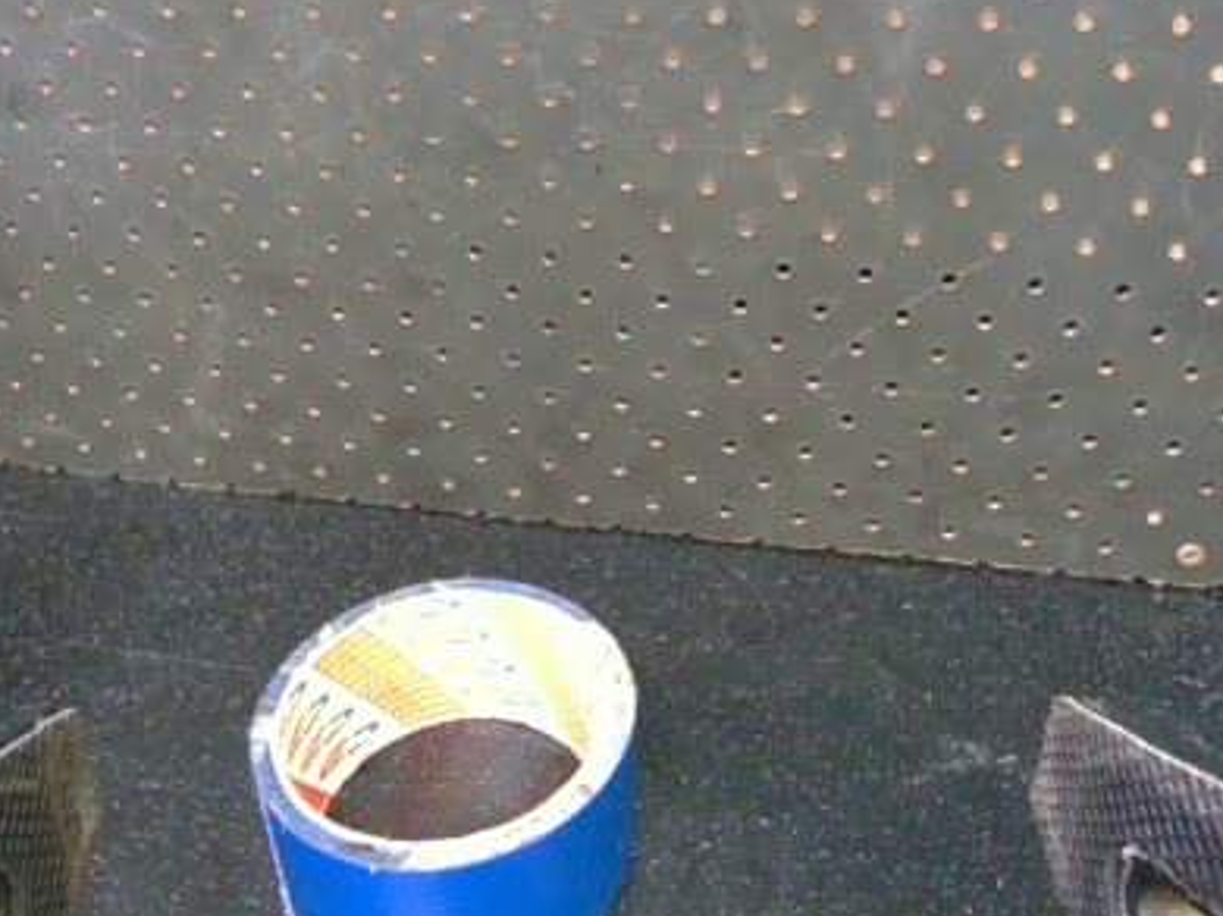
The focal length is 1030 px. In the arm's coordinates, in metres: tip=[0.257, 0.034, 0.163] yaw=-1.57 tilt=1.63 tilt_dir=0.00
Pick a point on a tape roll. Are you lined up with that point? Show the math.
Tape roll: pixel (440, 729)
Spot straight below the gripper: below the picture
Offset right in the picture ≈ -0.048 m
Offset up in the picture ≈ 0.132 m
Picture right, in the arm's axes = (cos(yaw), sin(yaw)) = (cos(-1.57), sin(-1.57)) = (0.001, -1.000)
Picture up, in the arm's axes = (-sin(yaw), cos(yaw)) = (1.000, 0.001)
Move = offset right · picture right + offset up · picture up = -0.048 · (0.001, -1.000) + 0.132 · (1.000, 0.001) = (0.132, 0.048) m
New position = tip + move = (0.257, 0.034) + (0.132, 0.048) = (0.389, 0.082) m
Distance to move = √(0.132² + 0.048²) = 0.140 m
Lined up (within 0.02 m)? 0.140 ≥ 0.02, so no
